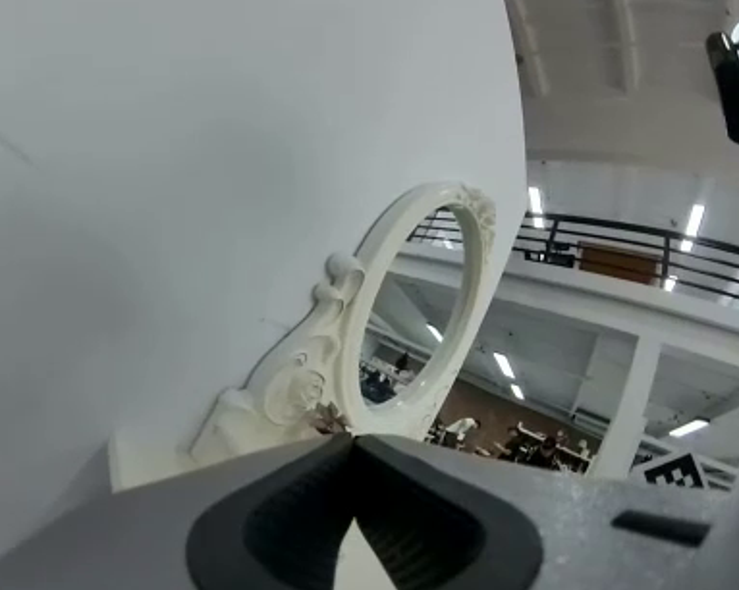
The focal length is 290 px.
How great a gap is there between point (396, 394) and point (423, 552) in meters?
0.77

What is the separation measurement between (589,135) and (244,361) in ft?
17.63

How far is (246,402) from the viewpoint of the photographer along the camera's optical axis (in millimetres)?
412

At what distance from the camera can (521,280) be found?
315.2 cm

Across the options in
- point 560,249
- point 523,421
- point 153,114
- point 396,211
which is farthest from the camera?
point 523,421

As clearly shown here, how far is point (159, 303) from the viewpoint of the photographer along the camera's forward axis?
0.32m

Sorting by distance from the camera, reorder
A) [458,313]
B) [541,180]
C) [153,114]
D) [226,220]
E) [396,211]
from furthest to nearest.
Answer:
1. [541,180]
2. [458,313]
3. [396,211]
4. [226,220]
5. [153,114]

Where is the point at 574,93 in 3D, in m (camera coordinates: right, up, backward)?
(3.134, 3.061, -3.409)

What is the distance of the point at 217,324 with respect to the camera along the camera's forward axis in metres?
0.39

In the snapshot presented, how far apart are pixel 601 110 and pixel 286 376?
5.45 m

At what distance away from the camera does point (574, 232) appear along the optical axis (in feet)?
10.31

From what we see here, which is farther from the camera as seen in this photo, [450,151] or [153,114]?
[450,151]

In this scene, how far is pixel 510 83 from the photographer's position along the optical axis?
93.0 cm

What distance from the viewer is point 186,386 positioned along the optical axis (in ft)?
1.20

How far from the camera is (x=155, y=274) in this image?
0.31m

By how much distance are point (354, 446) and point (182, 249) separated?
34.6 centimetres

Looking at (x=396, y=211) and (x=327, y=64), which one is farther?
(x=396, y=211)

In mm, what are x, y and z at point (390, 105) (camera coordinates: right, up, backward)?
(45, 378, -519)

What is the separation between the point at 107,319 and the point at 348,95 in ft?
1.63

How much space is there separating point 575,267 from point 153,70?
3.87 m

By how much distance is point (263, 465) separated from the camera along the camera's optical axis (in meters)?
0.08

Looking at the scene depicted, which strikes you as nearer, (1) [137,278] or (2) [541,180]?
(1) [137,278]

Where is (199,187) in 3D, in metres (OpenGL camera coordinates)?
(-0.214, 0.137, -0.323)
